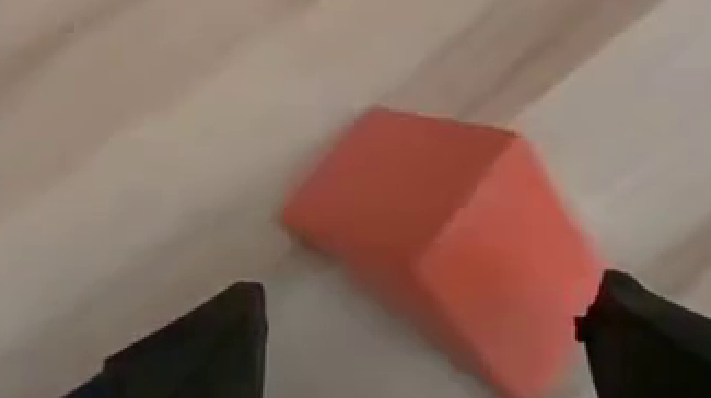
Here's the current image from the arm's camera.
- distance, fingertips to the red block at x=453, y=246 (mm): 11
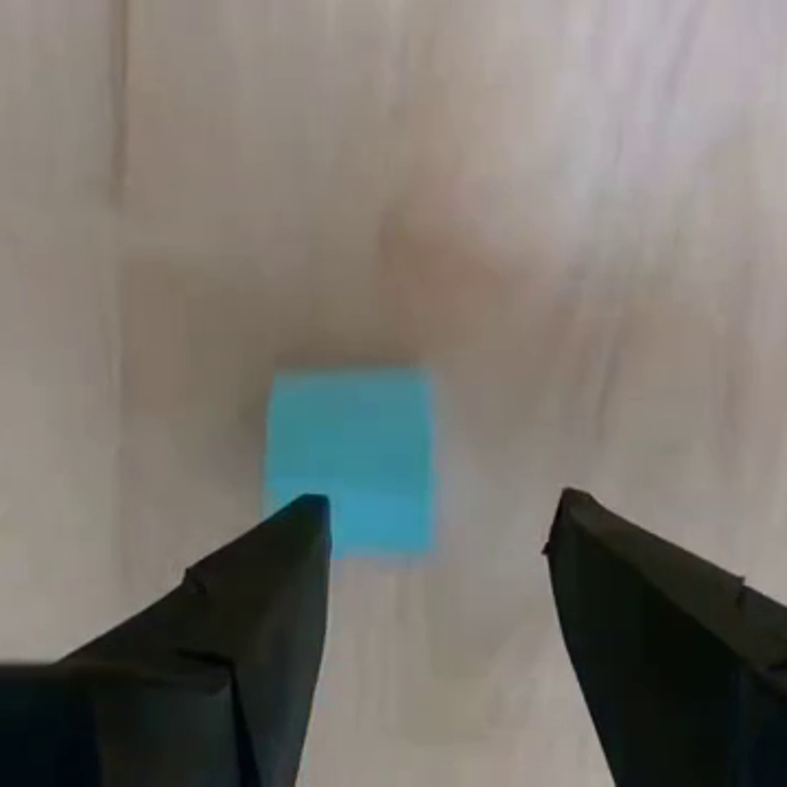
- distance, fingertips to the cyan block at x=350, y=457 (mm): 21
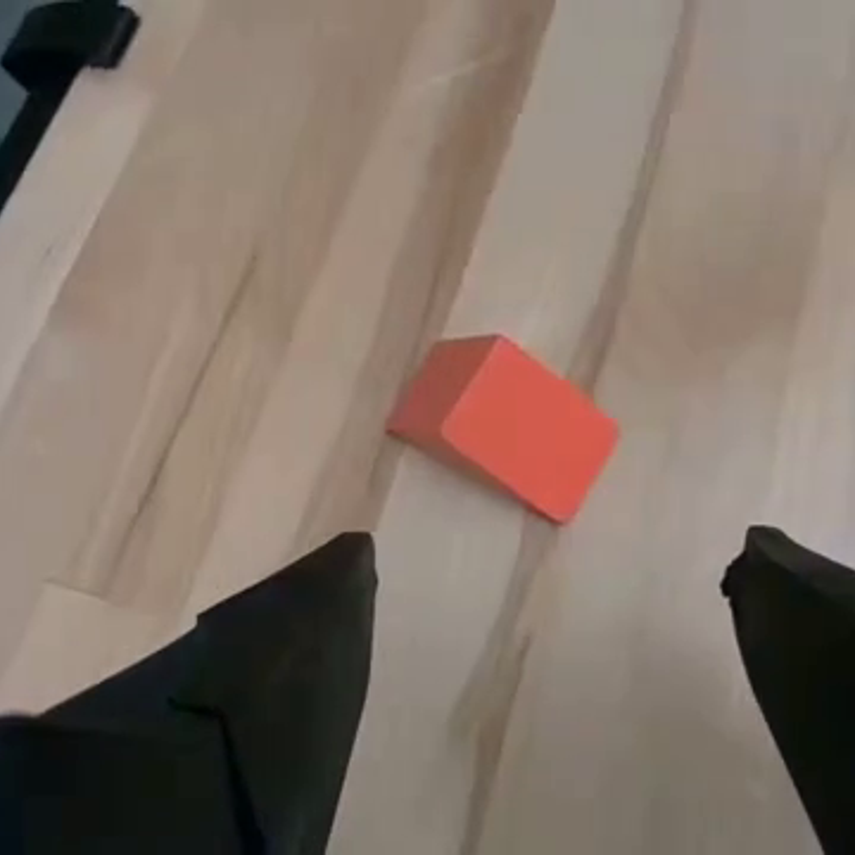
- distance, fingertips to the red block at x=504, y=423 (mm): 76
